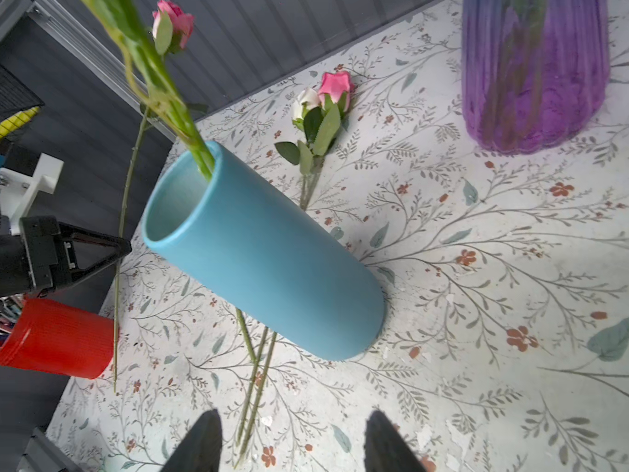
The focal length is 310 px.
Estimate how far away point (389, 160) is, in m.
0.384
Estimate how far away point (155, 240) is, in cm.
17.9
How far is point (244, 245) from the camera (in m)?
0.177
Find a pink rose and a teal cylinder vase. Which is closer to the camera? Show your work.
Pink rose: at (334, 81), depth ≈ 44.7 cm
Teal cylinder vase: at (227, 229), depth ≈ 16.8 cm
Comparison: 16.8 < 44.7
Closer: teal cylinder vase
